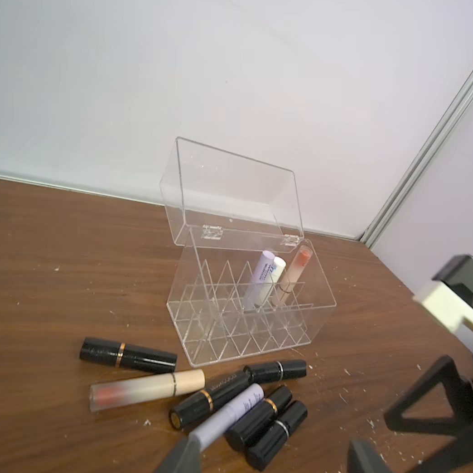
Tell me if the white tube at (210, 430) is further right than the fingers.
no
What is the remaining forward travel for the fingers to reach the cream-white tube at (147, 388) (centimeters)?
12.6 cm
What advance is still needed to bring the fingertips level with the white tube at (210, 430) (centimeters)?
11.0 cm
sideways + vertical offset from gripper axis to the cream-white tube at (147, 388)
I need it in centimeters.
left 10.4 cm, down 11.1 cm
